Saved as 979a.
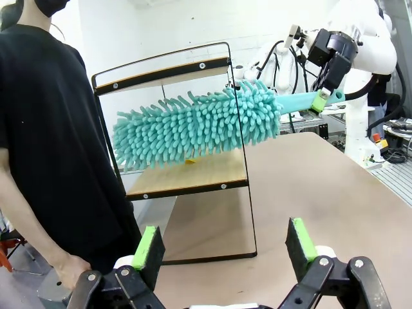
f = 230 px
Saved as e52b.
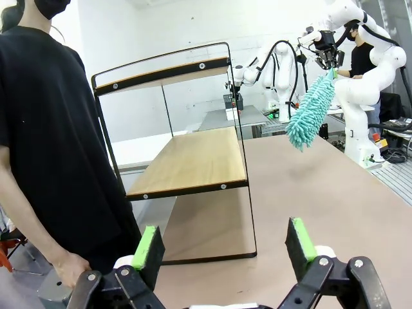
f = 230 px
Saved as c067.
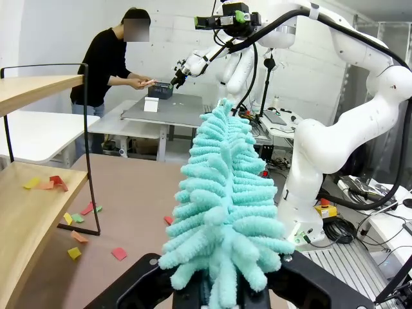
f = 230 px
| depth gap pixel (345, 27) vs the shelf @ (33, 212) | 0.239 m |
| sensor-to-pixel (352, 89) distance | 2.898 m |
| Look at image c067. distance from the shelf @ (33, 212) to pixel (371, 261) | 0.982 m |
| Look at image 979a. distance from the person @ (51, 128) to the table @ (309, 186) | 0.657 m |
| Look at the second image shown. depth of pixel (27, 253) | 1.690 m |
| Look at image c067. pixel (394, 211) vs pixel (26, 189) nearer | pixel (26, 189) |
